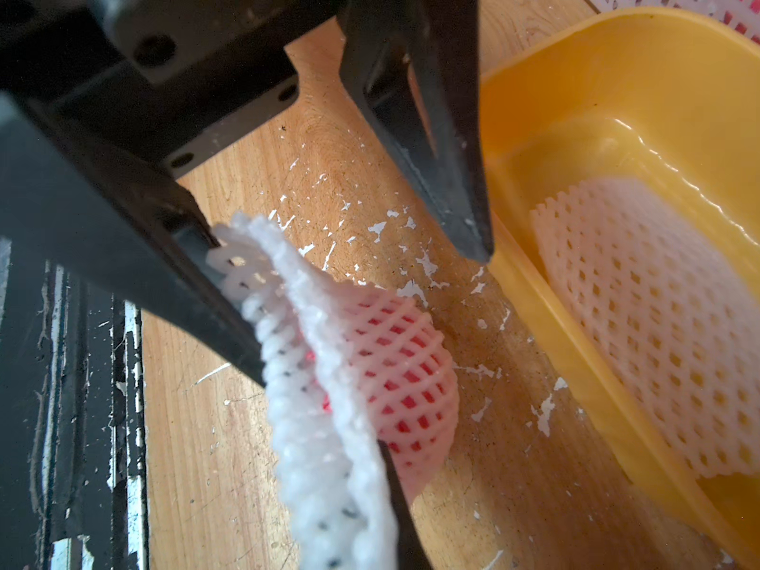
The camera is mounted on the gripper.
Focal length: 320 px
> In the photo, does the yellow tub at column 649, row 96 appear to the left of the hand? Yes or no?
No
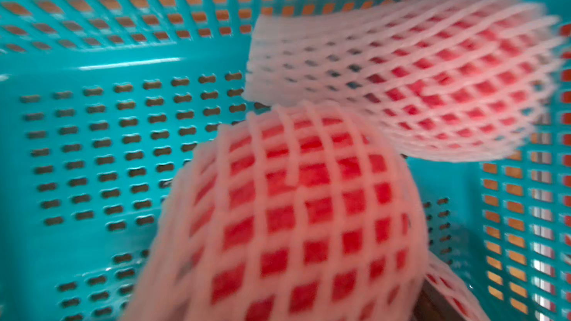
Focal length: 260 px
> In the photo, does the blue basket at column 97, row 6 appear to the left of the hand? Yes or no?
Yes
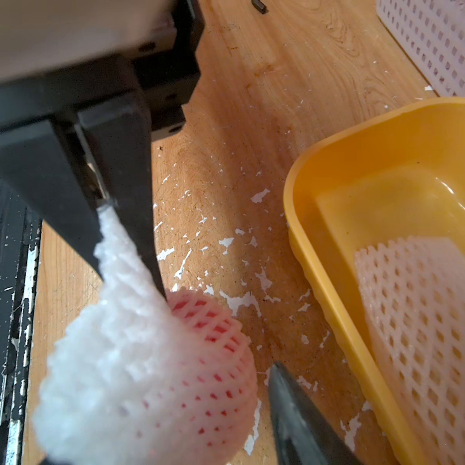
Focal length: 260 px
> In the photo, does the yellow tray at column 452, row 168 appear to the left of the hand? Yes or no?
No
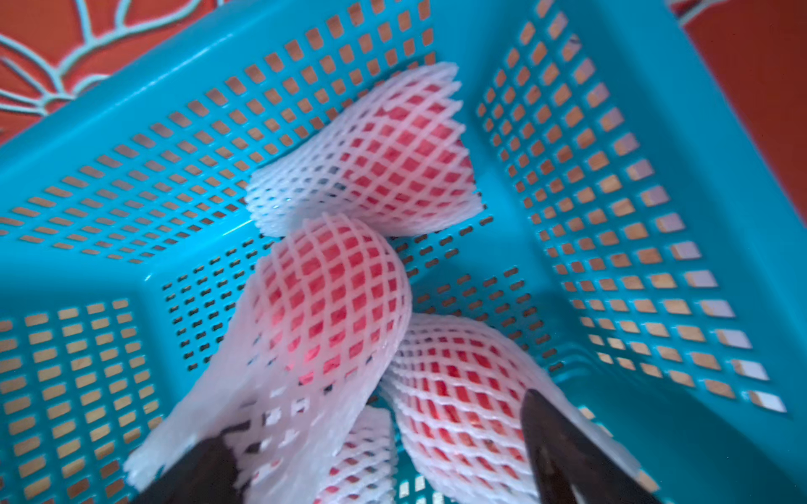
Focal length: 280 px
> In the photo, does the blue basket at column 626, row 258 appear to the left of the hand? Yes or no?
No
